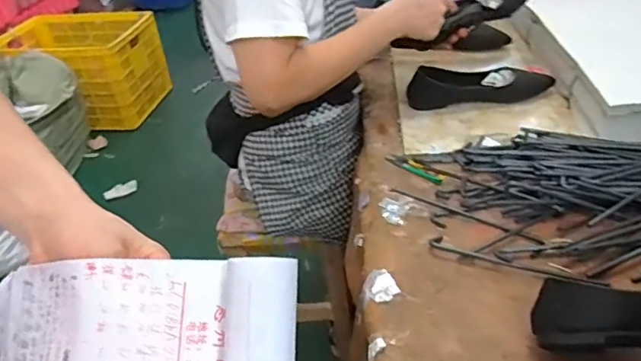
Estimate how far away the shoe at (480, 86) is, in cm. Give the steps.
Edge pixels: (406, 87), (553, 86)
Physical size across the line of sight ≈ 25.9 cm
Apparent size = sqrt((553 - 406)^2 + (87 - 86)^2) = 147 px
Focal length ≈ 540 px
Distance = focal length * physical size / apparent size = 540 * 25.9 / 147 = 95.1 cm
